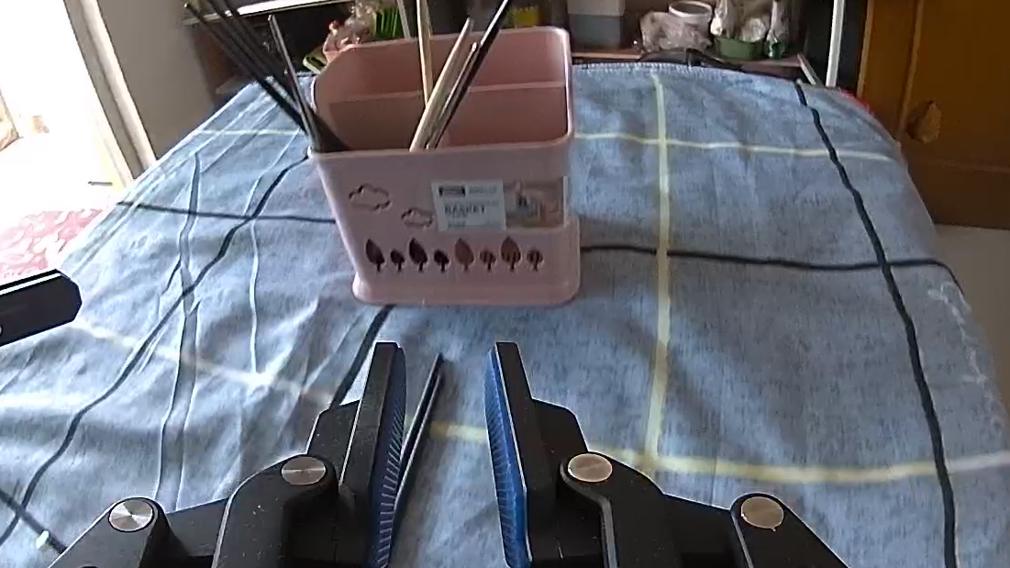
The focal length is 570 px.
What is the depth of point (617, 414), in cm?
26.2
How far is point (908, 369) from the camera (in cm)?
22.8
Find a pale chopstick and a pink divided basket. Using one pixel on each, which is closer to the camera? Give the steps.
Pale chopstick: at (451, 69), depth ~ 25.9 cm
Pink divided basket: at (471, 218), depth ~ 31.7 cm
Depths: 25.9 < 31.7
Closer: pale chopstick
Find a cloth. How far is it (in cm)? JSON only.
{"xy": [767, 322], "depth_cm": 28.5}
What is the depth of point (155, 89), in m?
1.461
